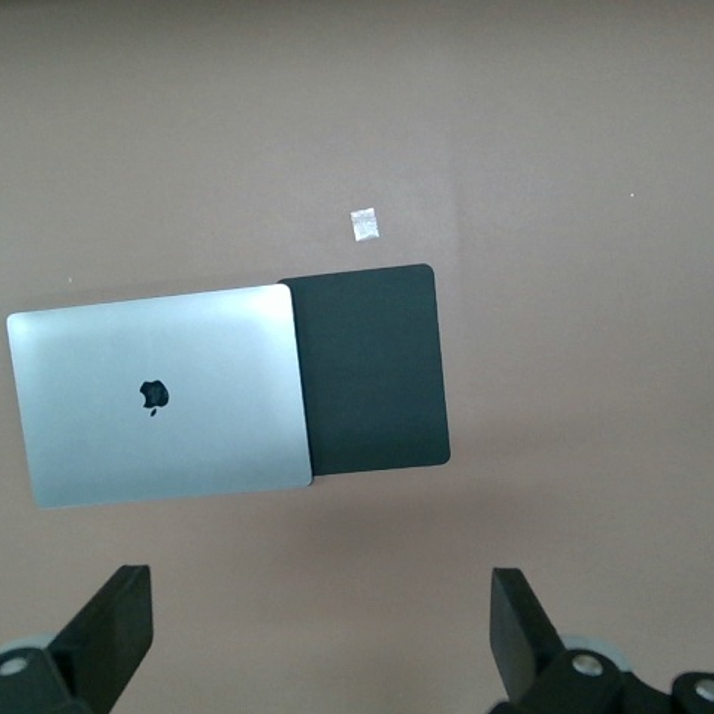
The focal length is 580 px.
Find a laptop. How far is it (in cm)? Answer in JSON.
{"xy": [156, 397], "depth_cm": 59.2}
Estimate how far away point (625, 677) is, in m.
0.103
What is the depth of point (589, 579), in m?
0.600
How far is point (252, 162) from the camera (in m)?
0.579
